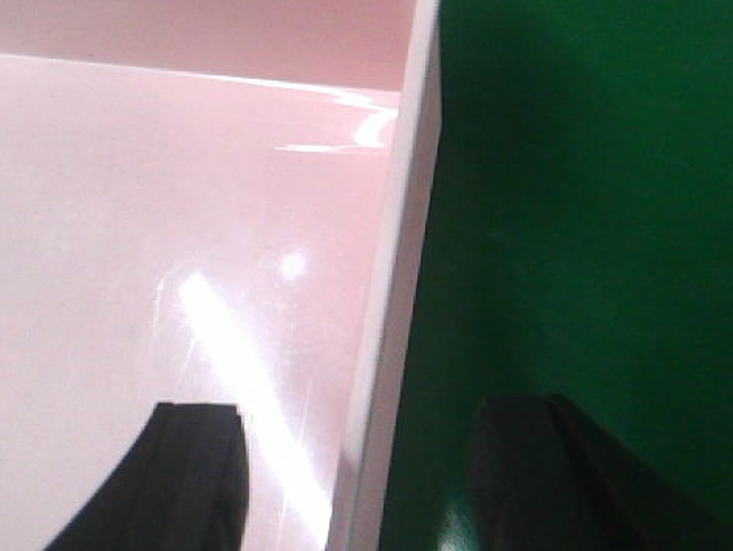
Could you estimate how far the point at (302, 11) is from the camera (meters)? 0.211 m
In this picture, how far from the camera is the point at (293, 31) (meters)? 0.222 m
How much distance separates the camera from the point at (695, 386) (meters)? 0.227 m
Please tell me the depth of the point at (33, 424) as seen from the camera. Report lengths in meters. 0.252 m
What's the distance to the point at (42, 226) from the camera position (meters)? 0.264 m
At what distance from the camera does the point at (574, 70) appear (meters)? 0.248 m
